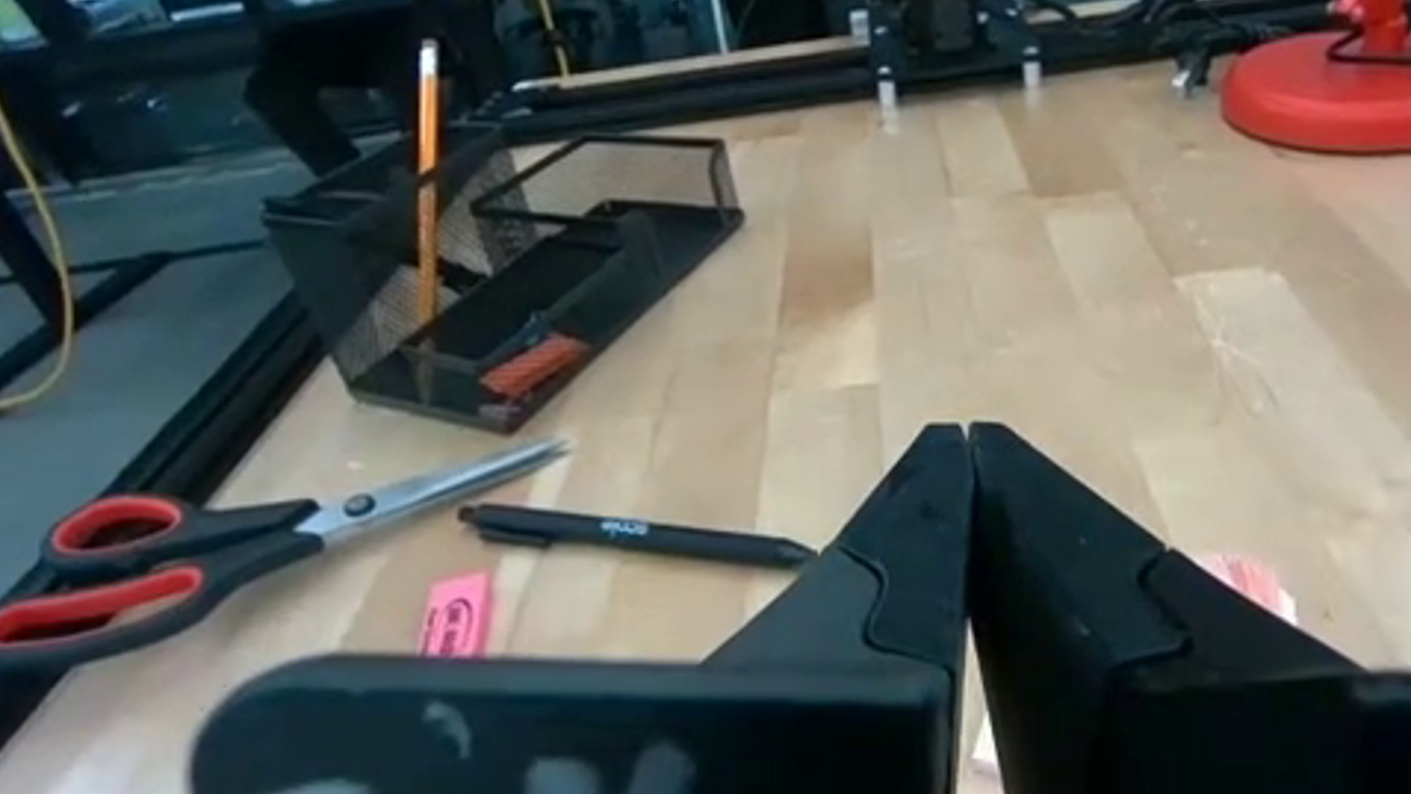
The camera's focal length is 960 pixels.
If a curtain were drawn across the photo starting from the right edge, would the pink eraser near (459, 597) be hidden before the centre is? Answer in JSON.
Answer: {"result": "no"}
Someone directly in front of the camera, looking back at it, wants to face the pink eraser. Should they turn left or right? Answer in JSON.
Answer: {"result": "right"}
